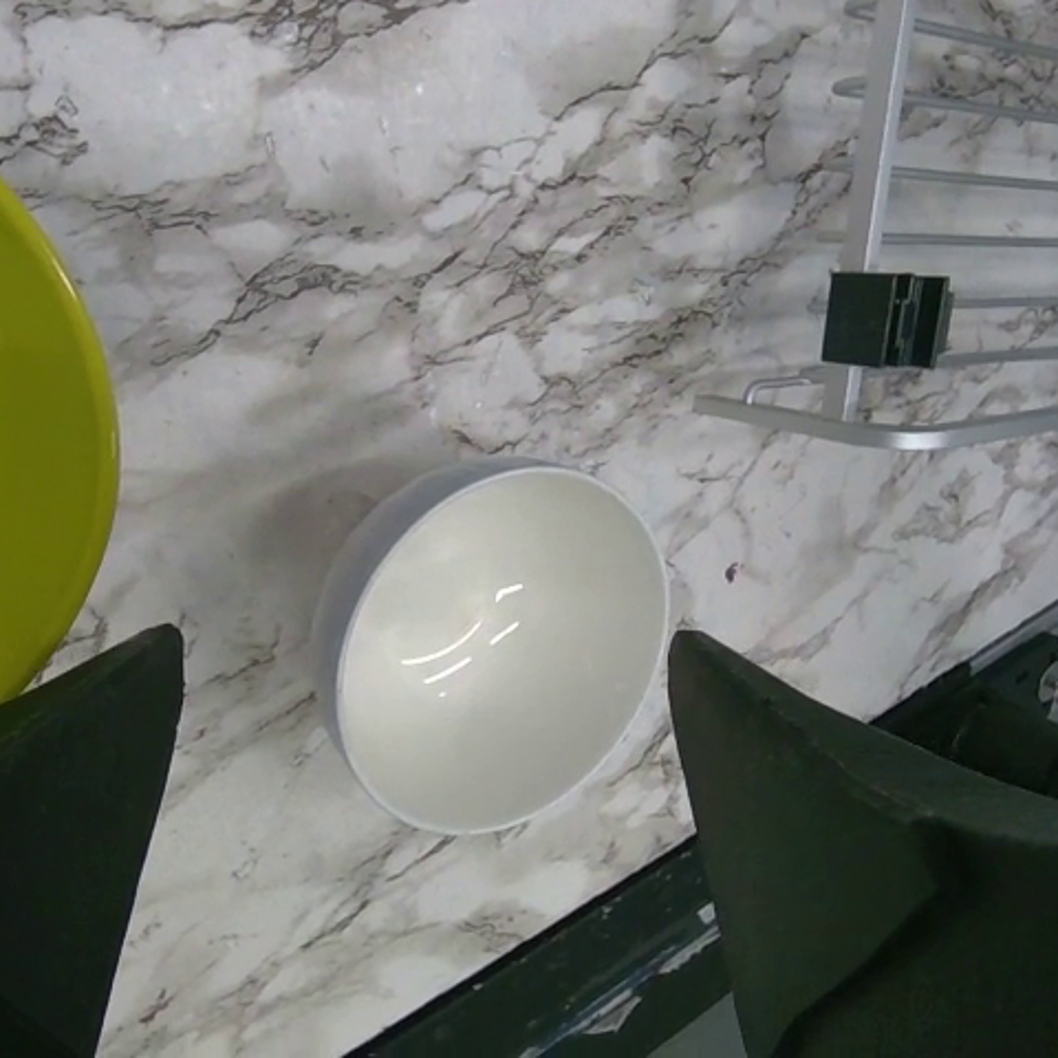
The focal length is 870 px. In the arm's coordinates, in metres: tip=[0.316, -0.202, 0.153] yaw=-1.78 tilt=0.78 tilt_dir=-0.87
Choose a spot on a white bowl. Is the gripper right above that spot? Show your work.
White bowl: pixel (492, 618)
Going straight down, the gripper lands at: (206, 494)
Gap right in the picture ≈ 0.104 m
Gap up in the picture ≈ -0.062 m
Picture right, in the arm's axes = (cos(yaw), sin(yaw)) = (cos(-1.78), sin(-1.78)) = (-0.208, -0.978)
Picture up, in the arm's axes = (-sin(yaw), cos(yaw)) = (0.978, -0.208)
Move = gap right × picture right + gap up × picture up = 0.104 × (-0.208, -0.978) + (-0.062) × (0.978, -0.208) = (-0.082, -0.089) m
Target = tip + move = (0.316, -0.202) + (-0.082, -0.089) = (0.234, -0.291) m
Length of the move = √((-0.082)² + (-0.089)²) = 0.121 m
Lined up (within 0.02 m)? 0.121 ≥ 0.02, so no
